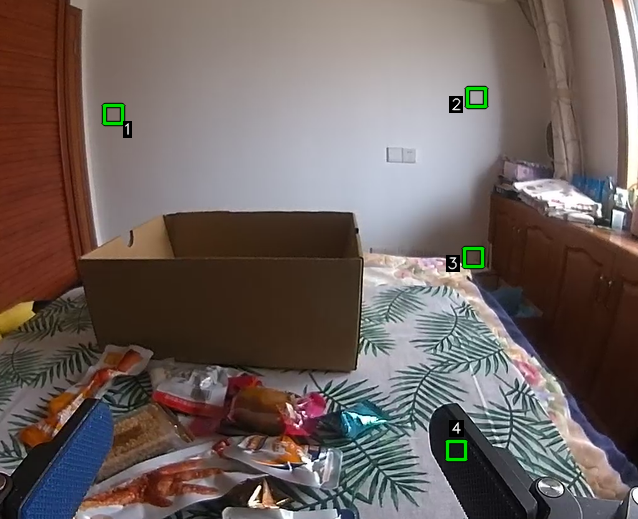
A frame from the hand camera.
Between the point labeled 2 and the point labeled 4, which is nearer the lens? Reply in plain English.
The point labeled 4 is nearer.

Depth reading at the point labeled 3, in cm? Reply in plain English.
235 cm or so.

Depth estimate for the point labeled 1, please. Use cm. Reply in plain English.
The depth is 207 cm.

